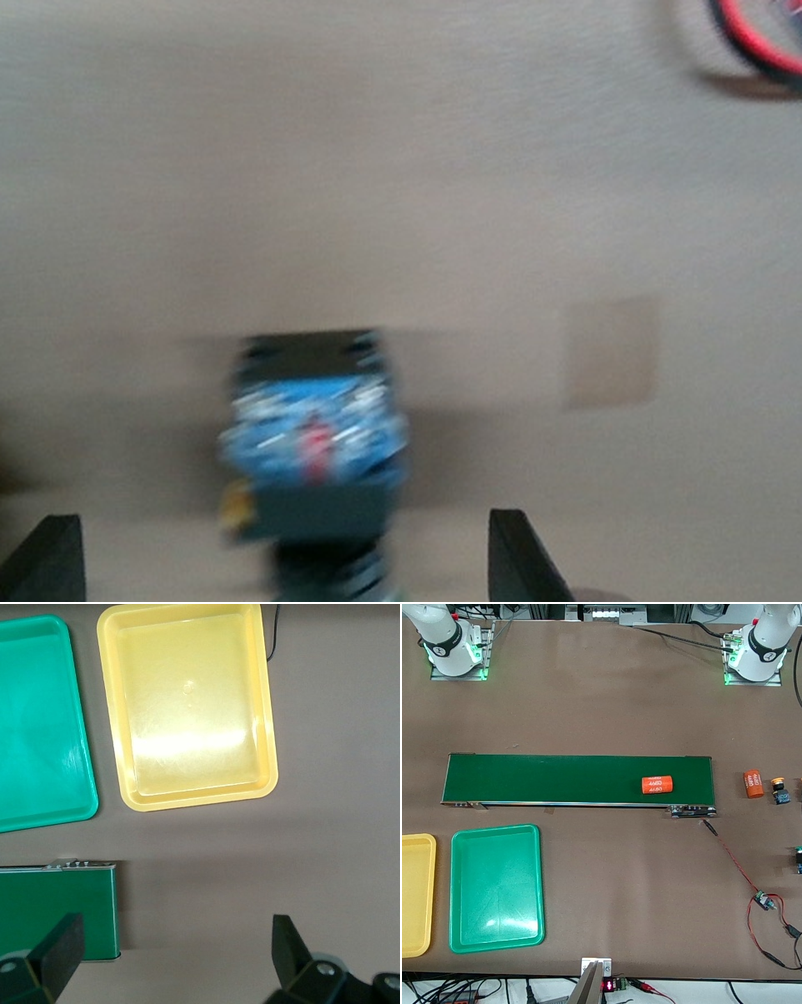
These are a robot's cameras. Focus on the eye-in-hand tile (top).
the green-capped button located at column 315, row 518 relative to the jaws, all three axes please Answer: Right 0.6 cm, up 0.8 cm, back 1.3 cm.
